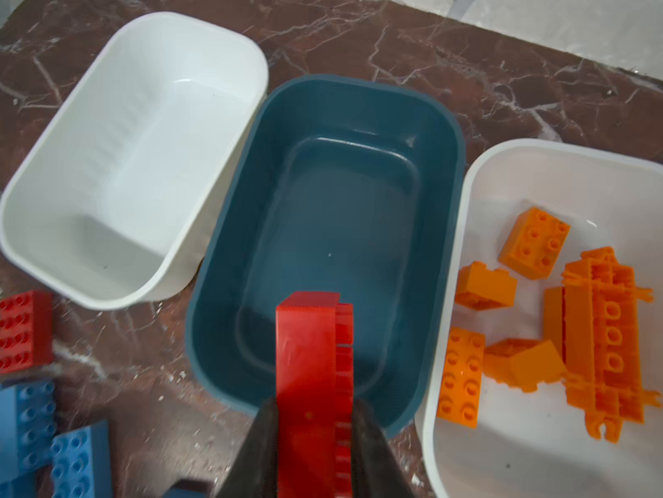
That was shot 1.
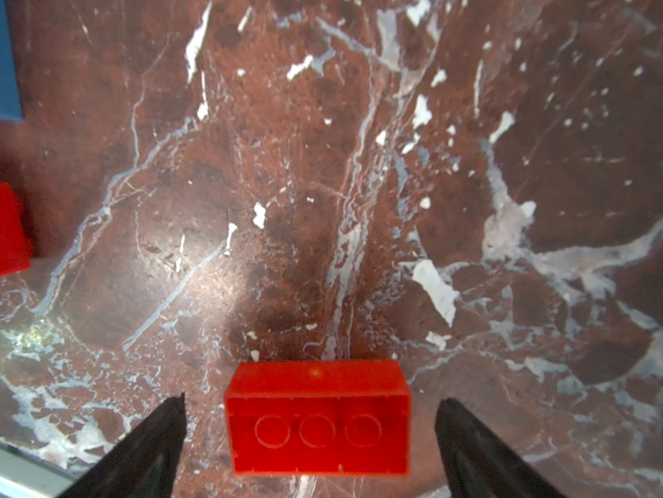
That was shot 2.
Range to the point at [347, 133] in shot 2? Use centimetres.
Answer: 10.2
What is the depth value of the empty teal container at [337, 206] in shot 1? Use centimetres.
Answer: 27.2
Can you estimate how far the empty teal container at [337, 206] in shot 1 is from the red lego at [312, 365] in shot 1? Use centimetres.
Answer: 20.2
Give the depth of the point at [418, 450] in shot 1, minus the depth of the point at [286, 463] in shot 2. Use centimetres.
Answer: 12.5
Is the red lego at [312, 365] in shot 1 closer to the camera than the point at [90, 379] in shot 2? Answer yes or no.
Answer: yes
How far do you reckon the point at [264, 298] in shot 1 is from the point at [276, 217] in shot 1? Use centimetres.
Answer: 7.3
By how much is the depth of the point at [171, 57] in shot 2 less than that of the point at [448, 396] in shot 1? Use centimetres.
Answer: 11.9
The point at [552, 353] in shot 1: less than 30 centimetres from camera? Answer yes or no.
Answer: yes
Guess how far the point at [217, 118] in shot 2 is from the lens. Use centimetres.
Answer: 10.0
